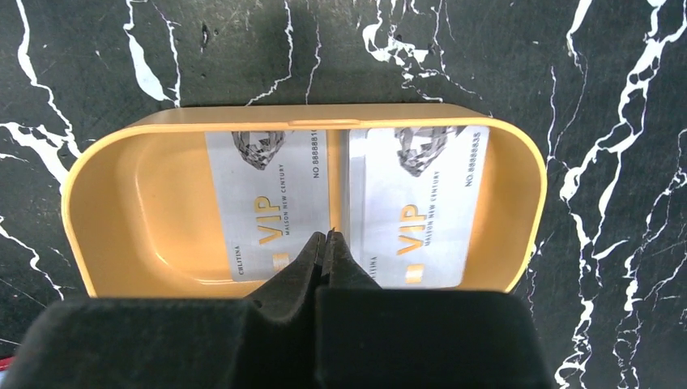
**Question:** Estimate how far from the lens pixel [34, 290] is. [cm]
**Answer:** Roughly 18.1 cm.

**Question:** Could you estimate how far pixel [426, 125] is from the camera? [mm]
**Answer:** 128 mm.

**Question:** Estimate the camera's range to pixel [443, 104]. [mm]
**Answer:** Its depth is about 158 mm.

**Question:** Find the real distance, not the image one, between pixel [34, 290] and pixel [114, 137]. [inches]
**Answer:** Roughly 5.1 in in a straight line.

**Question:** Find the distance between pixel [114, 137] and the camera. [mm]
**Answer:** Maybe 114 mm.

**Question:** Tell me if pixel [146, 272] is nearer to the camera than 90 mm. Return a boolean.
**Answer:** False

